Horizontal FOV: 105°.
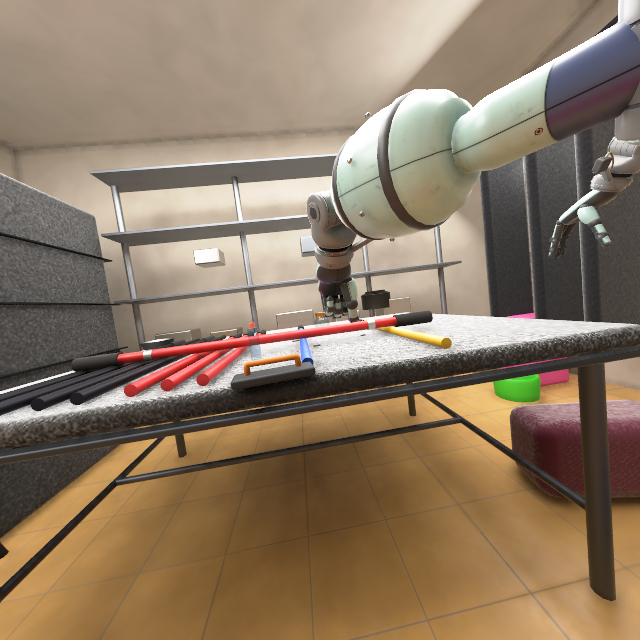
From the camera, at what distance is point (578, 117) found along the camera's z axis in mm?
144

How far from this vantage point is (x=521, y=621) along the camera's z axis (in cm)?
60.9

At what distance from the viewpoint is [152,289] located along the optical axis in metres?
2.395

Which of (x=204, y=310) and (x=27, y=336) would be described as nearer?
(x=27, y=336)

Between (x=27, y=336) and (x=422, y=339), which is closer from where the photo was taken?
(x=422, y=339)

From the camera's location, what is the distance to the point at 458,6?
1.521 meters

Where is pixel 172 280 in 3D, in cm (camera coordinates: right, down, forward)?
(-147.1, -39.4, 240.9)

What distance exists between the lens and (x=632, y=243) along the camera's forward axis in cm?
138.1

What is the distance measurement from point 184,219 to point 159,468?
2140 millimetres

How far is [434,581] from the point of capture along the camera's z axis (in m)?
0.716

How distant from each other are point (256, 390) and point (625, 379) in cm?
261.5

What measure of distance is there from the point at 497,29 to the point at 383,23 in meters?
0.849

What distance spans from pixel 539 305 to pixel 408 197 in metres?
2.166

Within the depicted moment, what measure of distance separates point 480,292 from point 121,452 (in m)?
3.601

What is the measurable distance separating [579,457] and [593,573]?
0.360 m

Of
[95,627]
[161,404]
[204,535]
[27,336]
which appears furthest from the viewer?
[27,336]

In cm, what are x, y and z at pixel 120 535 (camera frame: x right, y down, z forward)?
(-83.8, 90.5, 101.4)

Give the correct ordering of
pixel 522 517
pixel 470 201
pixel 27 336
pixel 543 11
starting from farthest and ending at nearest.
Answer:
pixel 470 201
pixel 543 11
pixel 27 336
pixel 522 517

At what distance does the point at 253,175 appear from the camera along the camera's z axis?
2.039 m

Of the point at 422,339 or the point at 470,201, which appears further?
the point at 470,201

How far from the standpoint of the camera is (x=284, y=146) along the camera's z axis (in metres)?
2.444

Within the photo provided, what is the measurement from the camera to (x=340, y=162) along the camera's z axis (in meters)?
0.250

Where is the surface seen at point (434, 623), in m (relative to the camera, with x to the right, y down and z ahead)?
(0.297, 0.786, 0.626)
